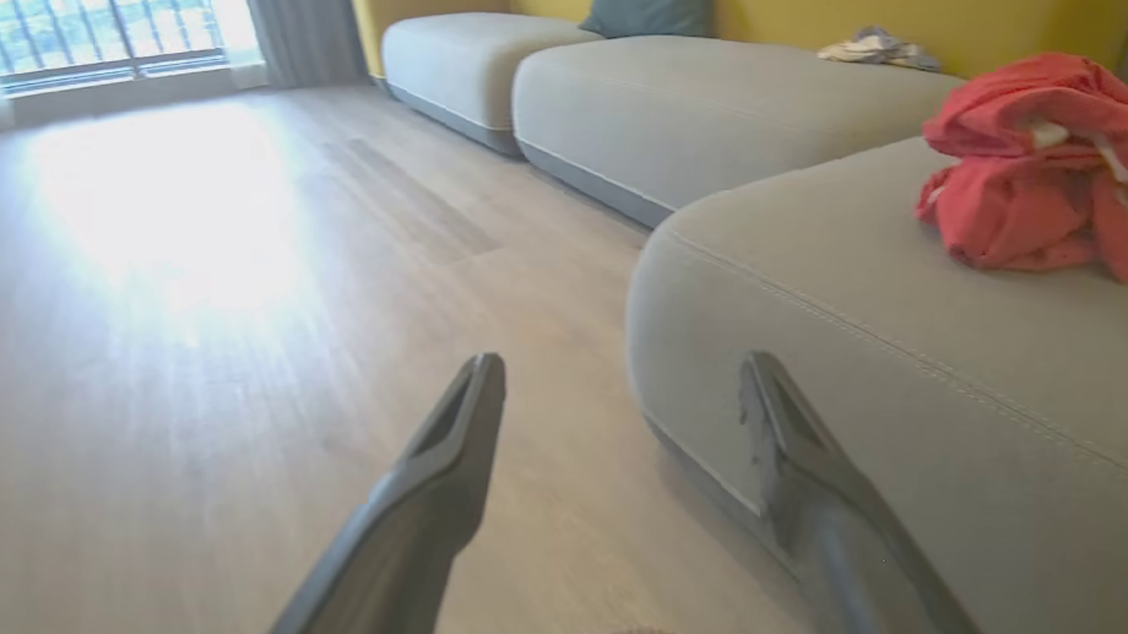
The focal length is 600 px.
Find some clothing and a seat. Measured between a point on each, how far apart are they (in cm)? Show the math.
Clothing: pixel (1066, 164), depth ~ 41.8 cm
Seat: pixel (960, 368), depth ~ 39.3 cm
Offset in the image plane ~ 16.8 cm
Depth offset = 41.8 - 39.3 = 2.5 cm
Total distance = sqrt(offset in the image plane**2 + depth offset**2) = sqrt(16.8**2 + 2.5**2) = 17.0 cm
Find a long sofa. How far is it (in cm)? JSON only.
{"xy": [715, 98], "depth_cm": 108.8}
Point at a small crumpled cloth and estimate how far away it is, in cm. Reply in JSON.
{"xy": [876, 48], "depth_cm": 120.2}
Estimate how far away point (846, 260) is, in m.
0.494
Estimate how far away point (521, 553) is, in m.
0.669
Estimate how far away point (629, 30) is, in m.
1.753
